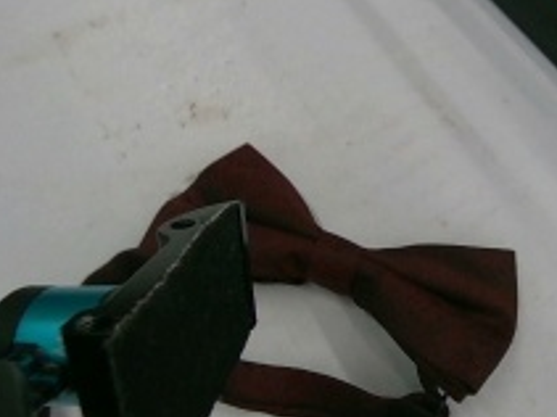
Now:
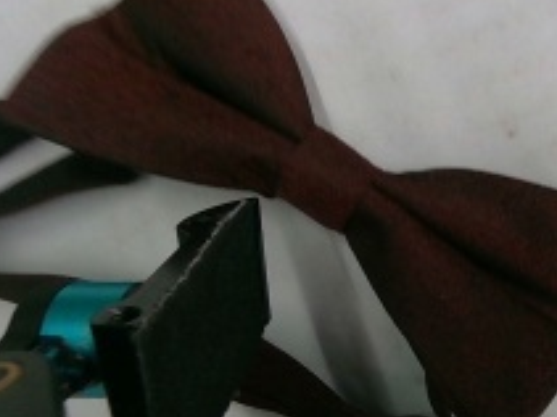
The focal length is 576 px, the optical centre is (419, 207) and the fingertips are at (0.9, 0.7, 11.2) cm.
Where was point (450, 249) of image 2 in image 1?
[418, 292]
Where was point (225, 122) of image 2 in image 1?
[271, 237]
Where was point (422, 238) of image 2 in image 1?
[398, 281]
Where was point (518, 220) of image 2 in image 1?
[455, 266]
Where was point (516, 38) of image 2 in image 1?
[435, 168]
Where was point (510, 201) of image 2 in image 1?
[448, 256]
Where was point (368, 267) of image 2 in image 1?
[367, 306]
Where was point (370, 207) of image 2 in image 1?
[364, 269]
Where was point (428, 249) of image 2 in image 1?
[403, 286]
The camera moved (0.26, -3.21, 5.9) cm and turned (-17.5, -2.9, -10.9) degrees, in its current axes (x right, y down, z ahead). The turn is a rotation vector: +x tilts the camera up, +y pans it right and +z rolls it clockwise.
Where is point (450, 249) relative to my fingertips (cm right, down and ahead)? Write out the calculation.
Same point in image 1: (418, 292)
Lens distortion: small
Without the rotation = (418, 292) rotated by (17.5, 2.9, 10.9) degrees = (448, 117)
Disparity in y = 117 - 249 = -132 px
Pixels from centre = 117 - 207 = -90 px
Depth = (focal length · move down - pixels from centre · move ahead) / disparity = (576 · (-3.21) - (-90) · 5.9) / (-132) = (-1848.96 - (-531)) / (-132) = -1317.96 / (-132) = 10.0 cm
Right of the camera = (x - centre x) · depth / focal length = (450 - 419) · 10.0 / 576 = 0.5 cm
Down from the camera = (y - centre y) · depth / focal length = (249 - 207) · 10.0 / 576 = 0.7 cm
From the fingertips = (right, down, depth) - fingertips = (0.5, 0.7, 10.0) - (0.9, 0.7, 11.2) = (-0.4, 0.0, -1.2) cm
If I closed now, would that point be between the fingertips? yes
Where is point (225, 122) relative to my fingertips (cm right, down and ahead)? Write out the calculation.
Same point in image 1: (271, 237)
Lens distortion: small
Without the rotation = (271, 237) rotated by (17.5, 2.9, 10.9) degrees = (311, 32)
Disparity in y = 32 - 122 = -90 px
Pixels from centre = 32 - 207 = -175 px
Depth = (focal length · move down - pixels from centre · move ahead) / disparity = (576 · (-3.21) - (-175) · 5.9) / (-90) = (-1848.96 - (-1032.5)) / (-90) = -816.46 / (-90) = 9.1 cm
Right of the camera = (x - centre x) · depth / focal length = (225 - 419) · 9.1 / 576 = -3.1 cm
Down from the camera = (y - centre y) · depth / focal length = (122 - 207) · 9.1 / 576 = -1.3 cm
From the fingertips = (right, down, depth) - fingertips = (-3.1, -1.3, 9.1) - (0.9, 0.7, 11.2) = (-4.0, -2.0, -2.1) cm
If I closed now, would that point be between the fingertips? no
